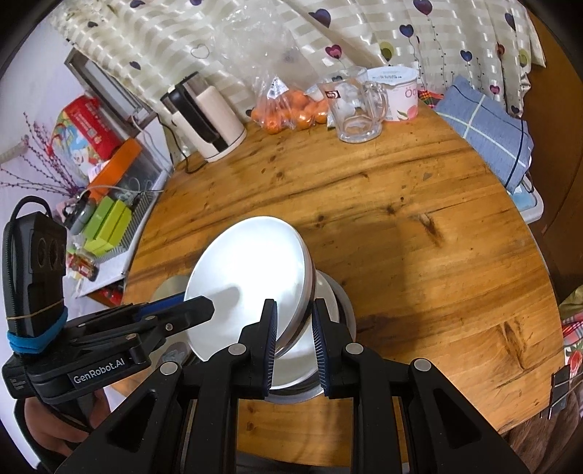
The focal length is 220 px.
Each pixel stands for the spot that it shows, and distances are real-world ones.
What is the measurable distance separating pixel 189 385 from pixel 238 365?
2.1 centimetres

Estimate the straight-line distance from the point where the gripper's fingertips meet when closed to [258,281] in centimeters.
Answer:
5.8

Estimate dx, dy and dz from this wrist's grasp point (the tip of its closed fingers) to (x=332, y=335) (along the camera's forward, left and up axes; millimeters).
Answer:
(-40, -17, -1)

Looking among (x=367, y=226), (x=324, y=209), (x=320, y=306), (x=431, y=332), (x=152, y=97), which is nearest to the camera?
(x=320, y=306)

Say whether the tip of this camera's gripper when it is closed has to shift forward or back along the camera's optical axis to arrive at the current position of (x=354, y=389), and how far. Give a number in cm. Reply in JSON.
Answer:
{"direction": "back", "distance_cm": 6.4}

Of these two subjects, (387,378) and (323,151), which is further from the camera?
(323,151)

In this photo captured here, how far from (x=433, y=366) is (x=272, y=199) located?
1.062 feet

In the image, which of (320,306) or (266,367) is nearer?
(266,367)

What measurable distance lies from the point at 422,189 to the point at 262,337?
258 mm

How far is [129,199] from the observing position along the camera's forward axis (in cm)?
62.8

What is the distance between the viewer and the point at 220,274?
184 mm

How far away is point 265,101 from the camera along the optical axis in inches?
16.64

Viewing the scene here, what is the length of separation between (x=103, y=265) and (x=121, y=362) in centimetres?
84.0

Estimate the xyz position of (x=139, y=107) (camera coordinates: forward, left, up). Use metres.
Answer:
(0.579, 0.578, 0.531)

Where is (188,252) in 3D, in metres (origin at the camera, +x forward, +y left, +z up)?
(0.384, 0.190, -0.009)

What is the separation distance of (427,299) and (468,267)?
58mm

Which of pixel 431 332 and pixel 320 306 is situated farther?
pixel 431 332

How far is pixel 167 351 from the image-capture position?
25.4 cm

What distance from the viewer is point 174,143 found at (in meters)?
0.64

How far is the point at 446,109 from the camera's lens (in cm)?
44.8

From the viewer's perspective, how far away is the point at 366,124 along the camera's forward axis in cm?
30.5

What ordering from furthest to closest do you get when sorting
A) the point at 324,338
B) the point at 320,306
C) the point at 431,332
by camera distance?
the point at 431,332 → the point at 320,306 → the point at 324,338

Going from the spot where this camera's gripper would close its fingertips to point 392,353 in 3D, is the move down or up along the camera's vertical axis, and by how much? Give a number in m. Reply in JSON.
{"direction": "down", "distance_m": 0.059}

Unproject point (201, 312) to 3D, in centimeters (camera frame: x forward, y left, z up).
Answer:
(14.6, 6.4, -4.6)

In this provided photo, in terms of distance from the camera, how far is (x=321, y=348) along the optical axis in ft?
0.28

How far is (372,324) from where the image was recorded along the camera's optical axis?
19.4 cm

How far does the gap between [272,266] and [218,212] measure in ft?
0.89
